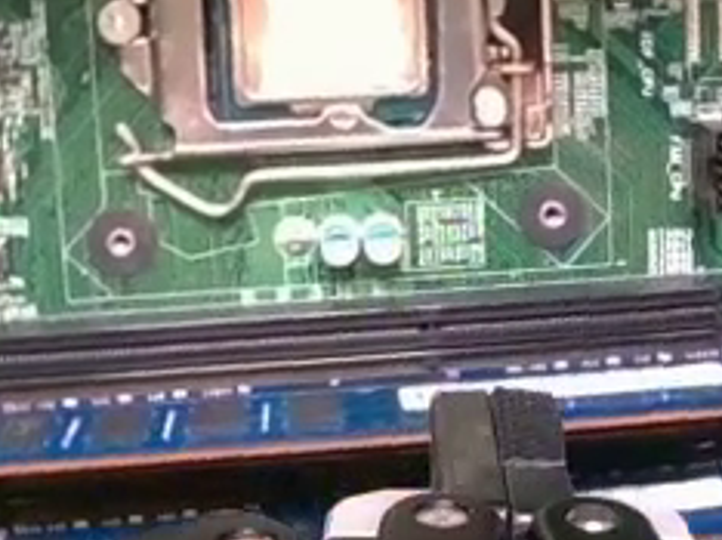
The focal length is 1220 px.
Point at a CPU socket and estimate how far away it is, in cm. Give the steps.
Location: (300, 13)
Endpoints: (107, 40), (547, 7)
Apparent span = √((547 - 107)² + (40 - 7)²) = 441 px
True span ≈ 7.5 cm
Depth = focal length · true span / apparent span = 1220 · 7.5 / 441 = 20.7 cm
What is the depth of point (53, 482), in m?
0.197
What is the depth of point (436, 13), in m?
0.205
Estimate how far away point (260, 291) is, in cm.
21.3
